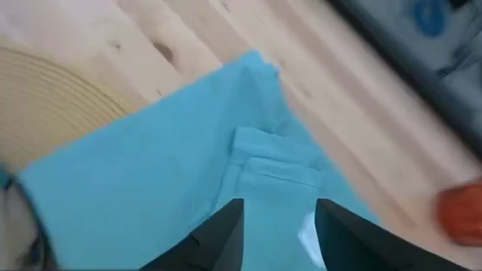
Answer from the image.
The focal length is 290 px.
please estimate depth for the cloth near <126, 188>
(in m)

The depth is 0.215 metres.

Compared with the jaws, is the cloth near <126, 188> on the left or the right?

Looks like left.

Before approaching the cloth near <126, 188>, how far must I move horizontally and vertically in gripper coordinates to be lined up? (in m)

It's 0.107 metres left and 0.040 metres down.

